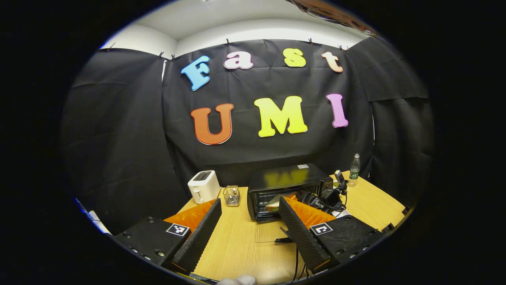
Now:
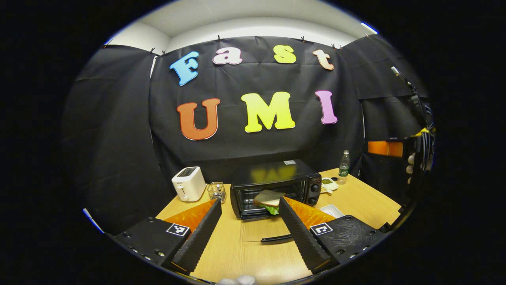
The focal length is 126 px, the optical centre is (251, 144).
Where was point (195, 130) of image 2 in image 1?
[209, 134]
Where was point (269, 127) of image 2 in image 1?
[282, 132]
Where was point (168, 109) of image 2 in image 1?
[182, 114]
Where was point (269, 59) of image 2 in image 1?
[280, 63]
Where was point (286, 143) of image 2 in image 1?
[299, 147]
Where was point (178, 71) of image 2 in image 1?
[189, 75]
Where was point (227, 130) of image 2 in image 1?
[241, 135]
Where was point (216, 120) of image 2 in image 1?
[230, 125]
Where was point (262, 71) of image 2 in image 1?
[273, 75]
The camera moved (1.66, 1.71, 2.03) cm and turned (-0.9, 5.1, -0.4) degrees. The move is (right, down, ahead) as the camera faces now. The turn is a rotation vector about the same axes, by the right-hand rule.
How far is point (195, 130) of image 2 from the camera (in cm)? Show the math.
Match in image 1: (209, 134)
Lens distortion: small
Corrected for the turn = (209, 134) rotated by (0.9, -5.1, 0.4) degrees = (196, 131)
Shift in x = 196 - 195 = 1 px, too small to triangulate
Depth ≈ 73.3 cm
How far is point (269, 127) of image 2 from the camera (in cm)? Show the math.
Match in image 1: (282, 132)
Lens distortion: small
Corrected for the turn = (282, 132) rotated by (0.9, -5.1, 0.4) degrees = (270, 130)
Shift in y = 130 - 127 = 3 px, too small to triangulate
Depth ≈ 76.9 cm
